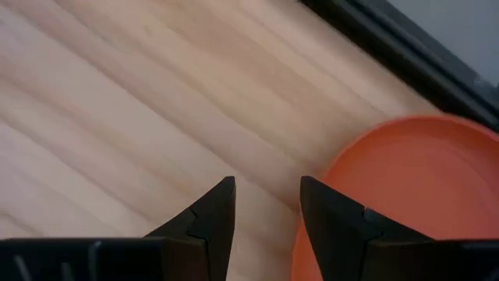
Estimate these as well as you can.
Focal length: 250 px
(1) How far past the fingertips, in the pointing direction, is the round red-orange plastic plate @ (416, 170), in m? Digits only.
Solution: 0.071
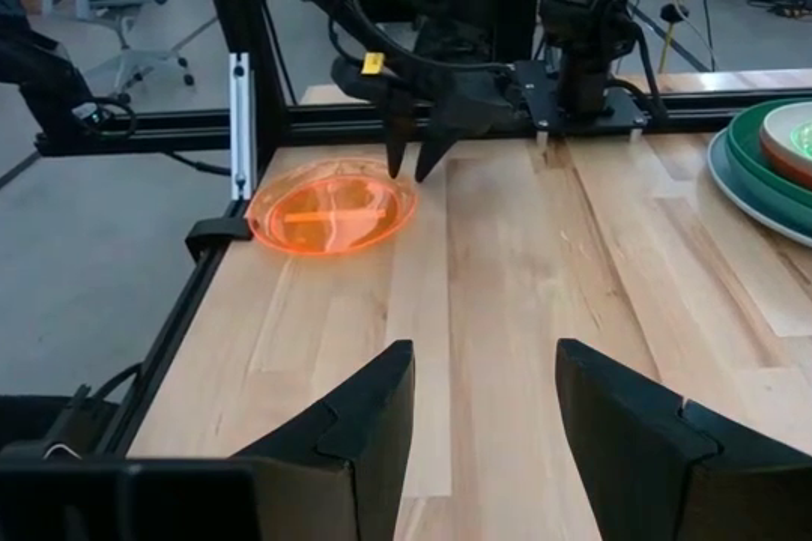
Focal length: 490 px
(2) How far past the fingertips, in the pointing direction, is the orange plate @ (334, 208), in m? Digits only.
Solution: 0.361
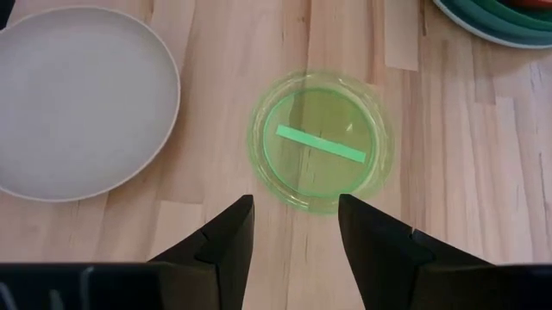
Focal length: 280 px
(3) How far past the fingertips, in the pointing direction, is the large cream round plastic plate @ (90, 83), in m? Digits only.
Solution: 0.201
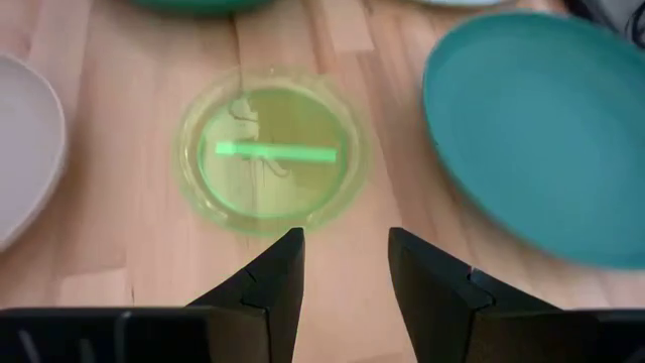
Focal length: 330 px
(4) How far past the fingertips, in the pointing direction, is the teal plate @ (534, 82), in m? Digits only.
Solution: 0.246
